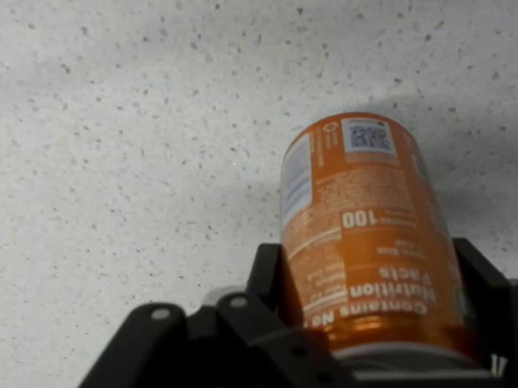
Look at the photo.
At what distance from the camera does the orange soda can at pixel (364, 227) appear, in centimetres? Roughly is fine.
14 centimetres
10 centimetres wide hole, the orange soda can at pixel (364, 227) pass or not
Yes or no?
yes
